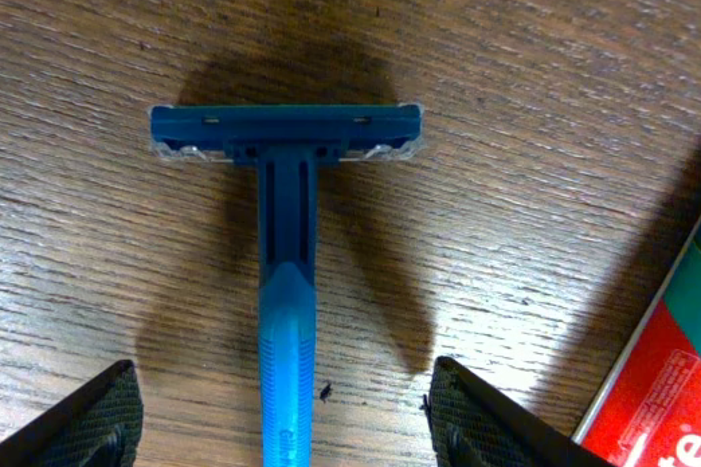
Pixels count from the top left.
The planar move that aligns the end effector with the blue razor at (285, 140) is 0.0 centimetres right and 5.5 centimetres up.
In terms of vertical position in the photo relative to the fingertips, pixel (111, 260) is further up.
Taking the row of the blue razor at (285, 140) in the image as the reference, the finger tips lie below it.
